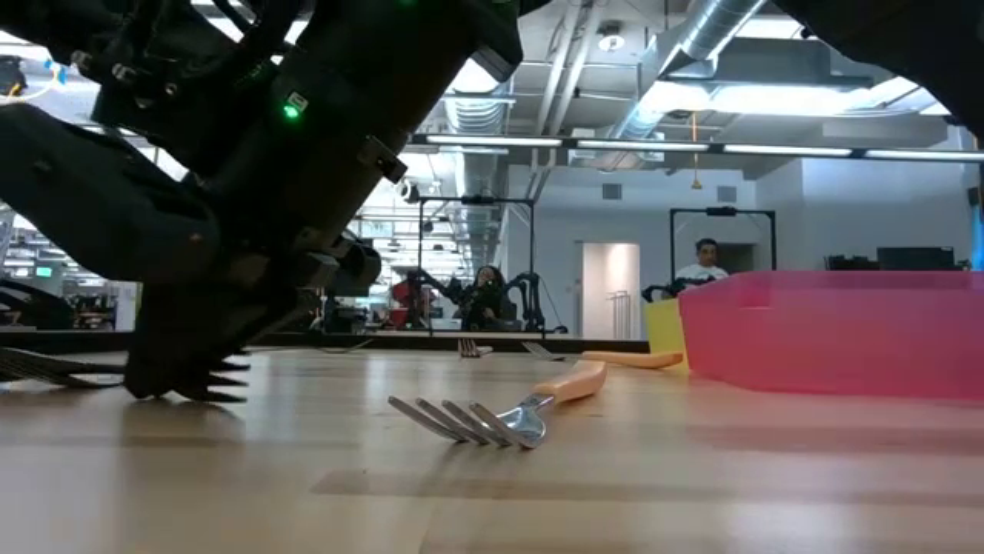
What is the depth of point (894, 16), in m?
0.297
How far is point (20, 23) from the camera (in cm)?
36.1
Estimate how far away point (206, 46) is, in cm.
38.0
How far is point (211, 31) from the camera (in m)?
0.384
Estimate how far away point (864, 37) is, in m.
0.317
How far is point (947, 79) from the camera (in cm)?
32.1
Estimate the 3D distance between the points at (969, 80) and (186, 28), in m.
0.538
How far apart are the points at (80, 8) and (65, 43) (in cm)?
3.0
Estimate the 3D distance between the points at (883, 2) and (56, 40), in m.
0.555
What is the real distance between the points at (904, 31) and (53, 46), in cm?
58.4
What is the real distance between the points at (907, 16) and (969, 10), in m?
0.027
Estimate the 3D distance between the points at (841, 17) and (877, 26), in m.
0.021
